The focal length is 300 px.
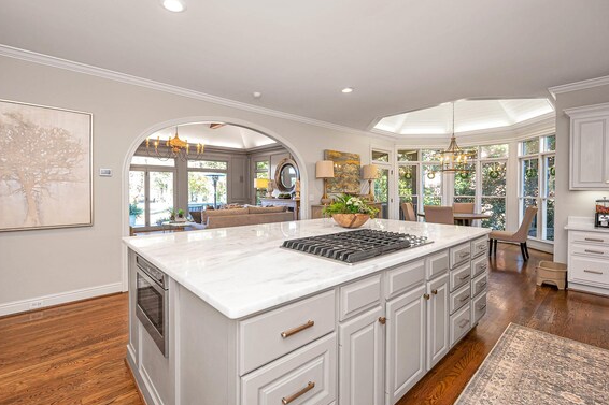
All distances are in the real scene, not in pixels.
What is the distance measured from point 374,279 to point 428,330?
2.47ft

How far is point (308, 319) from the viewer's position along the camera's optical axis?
1.15 m

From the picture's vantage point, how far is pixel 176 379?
1.32 metres

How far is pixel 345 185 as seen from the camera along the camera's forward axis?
6853 millimetres

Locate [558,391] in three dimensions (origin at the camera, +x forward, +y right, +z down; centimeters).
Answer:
(189, 160, 120)

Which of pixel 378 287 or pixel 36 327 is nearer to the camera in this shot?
pixel 378 287

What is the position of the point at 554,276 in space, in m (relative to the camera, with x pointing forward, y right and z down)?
(3.94, 3.25, 0.97)

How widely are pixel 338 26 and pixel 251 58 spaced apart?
3.55ft

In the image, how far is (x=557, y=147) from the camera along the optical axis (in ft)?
14.0

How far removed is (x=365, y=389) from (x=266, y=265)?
771mm

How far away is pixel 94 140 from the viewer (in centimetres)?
351

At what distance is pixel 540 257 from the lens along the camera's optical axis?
566 cm

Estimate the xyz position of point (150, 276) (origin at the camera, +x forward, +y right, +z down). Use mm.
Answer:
(1577, -829, 400)

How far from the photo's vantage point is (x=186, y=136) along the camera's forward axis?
8978 mm

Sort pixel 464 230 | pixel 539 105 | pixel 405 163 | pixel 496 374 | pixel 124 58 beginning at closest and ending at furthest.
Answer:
1. pixel 496 374
2. pixel 464 230
3. pixel 124 58
4. pixel 539 105
5. pixel 405 163

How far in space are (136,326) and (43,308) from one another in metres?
2.17

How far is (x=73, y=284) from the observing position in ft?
11.1

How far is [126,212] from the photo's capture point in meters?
3.79

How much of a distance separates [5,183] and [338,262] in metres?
3.55

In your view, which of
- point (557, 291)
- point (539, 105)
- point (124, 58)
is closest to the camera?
point (124, 58)

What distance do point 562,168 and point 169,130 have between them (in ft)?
28.7

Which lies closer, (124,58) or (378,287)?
(378,287)

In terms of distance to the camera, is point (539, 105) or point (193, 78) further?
point (539, 105)
